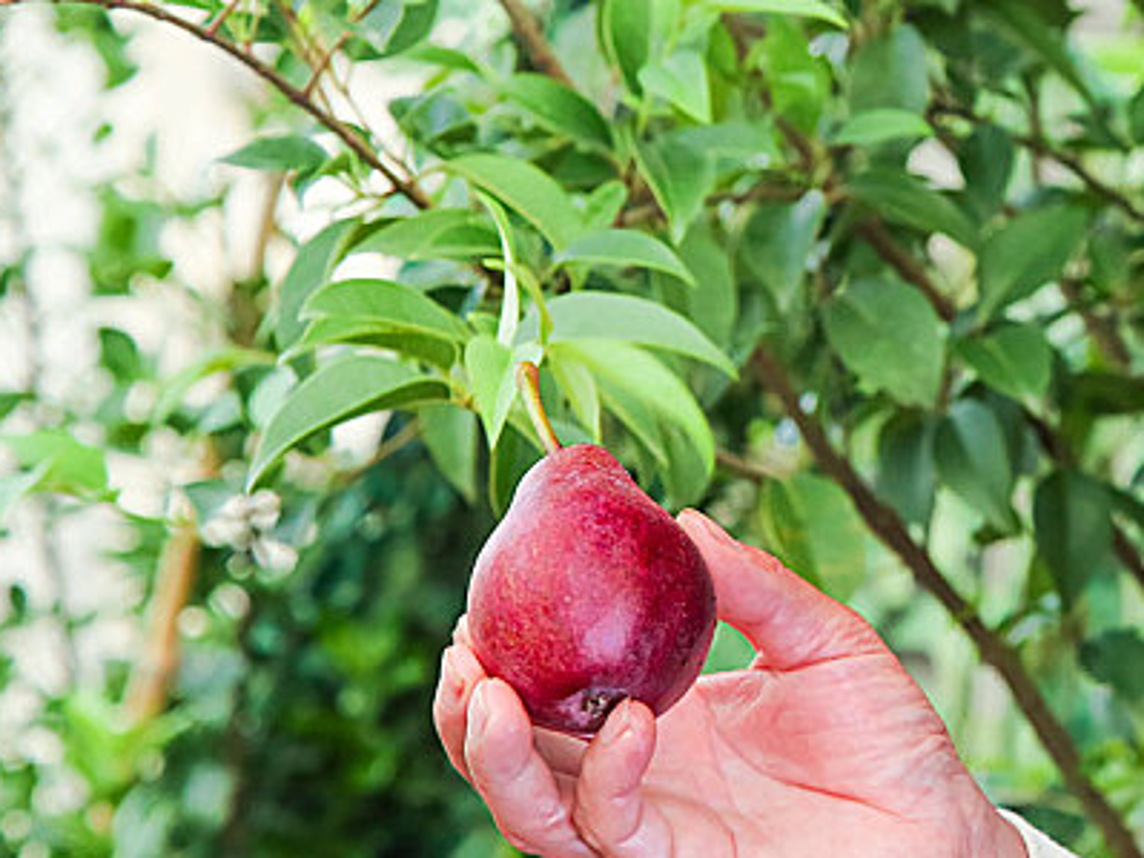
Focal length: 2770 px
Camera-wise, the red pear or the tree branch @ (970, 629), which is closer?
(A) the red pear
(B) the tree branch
(A)
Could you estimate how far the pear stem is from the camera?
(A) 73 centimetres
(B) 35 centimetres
(A)
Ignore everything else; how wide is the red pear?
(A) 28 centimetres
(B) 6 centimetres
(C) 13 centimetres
(B)
